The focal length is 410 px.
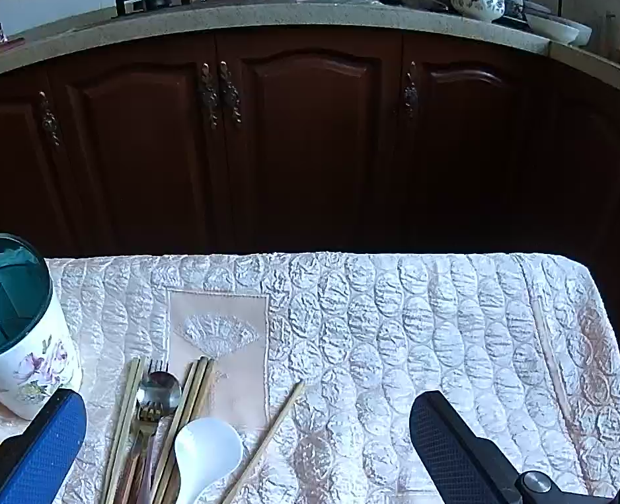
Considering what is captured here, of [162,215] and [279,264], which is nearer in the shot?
[279,264]

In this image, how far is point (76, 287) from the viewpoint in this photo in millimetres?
387

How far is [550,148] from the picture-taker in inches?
35.69

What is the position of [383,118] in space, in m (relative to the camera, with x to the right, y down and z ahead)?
(0.175, -0.308, 0.901)

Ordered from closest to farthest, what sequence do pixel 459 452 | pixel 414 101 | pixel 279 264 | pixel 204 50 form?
pixel 459 452
pixel 279 264
pixel 204 50
pixel 414 101

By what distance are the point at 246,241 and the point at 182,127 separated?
352 millimetres

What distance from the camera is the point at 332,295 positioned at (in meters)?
0.396

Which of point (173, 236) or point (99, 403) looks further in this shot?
point (173, 236)

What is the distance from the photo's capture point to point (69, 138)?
837mm

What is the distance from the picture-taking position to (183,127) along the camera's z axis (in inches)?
34.22

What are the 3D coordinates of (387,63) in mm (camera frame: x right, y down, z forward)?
(182, -414, 827)

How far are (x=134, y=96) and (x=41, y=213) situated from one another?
1.466ft

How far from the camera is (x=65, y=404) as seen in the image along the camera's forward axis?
89 mm

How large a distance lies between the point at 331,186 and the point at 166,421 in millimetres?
771

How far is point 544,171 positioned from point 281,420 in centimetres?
96.4

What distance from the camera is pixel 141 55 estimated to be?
2.478ft

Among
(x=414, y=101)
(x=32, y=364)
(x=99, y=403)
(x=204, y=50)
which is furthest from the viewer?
(x=414, y=101)

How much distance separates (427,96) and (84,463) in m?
0.935

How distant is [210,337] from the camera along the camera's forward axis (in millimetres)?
380

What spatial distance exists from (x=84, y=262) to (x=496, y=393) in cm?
45.0

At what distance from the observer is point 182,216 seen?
1.010 meters

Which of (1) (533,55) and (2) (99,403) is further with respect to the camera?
(1) (533,55)

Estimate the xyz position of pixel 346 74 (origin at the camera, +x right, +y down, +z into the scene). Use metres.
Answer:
(0.090, -0.387, 0.835)
